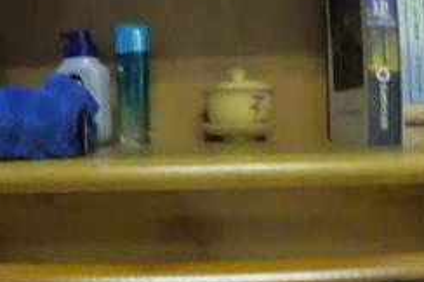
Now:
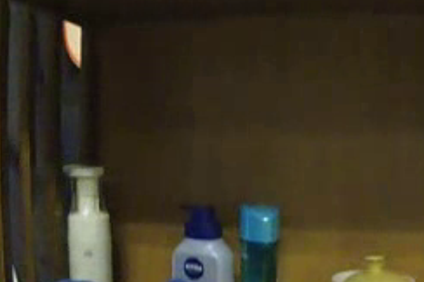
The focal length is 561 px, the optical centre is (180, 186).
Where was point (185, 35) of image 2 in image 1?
out of view
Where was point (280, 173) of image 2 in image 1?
[143, 15]
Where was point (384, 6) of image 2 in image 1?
out of view
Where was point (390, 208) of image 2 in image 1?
[243, 40]
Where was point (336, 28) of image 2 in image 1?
out of view
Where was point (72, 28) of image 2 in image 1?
out of view
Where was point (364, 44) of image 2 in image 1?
out of view
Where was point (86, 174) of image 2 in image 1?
out of view
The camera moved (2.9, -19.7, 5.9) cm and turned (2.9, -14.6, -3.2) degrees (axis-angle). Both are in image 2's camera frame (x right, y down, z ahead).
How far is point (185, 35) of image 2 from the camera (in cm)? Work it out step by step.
Match in image 1: out of view, so can't triangulate
Depth ≈ 65.2 cm
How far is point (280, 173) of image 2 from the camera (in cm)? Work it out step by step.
Match in image 1: (143, 15)
Lens distortion: too large to triangulate
Depth ≈ 63.2 cm
